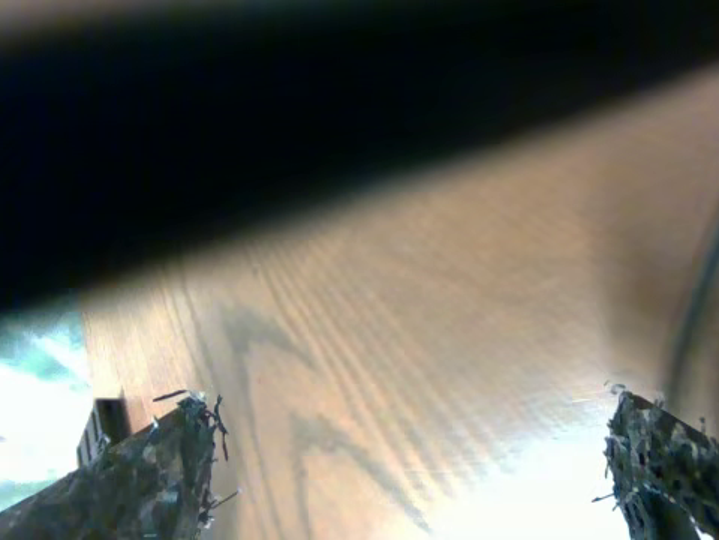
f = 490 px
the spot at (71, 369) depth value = 84.1 centimetres
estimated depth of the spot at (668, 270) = 13.0 centimetres
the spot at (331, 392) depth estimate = 23.4 centimetres
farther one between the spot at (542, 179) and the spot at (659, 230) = the spot at (542, 179)
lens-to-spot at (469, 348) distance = 17.8 centimetres
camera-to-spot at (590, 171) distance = 15.3 centimetres
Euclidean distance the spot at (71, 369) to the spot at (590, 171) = 90.2 centimetres
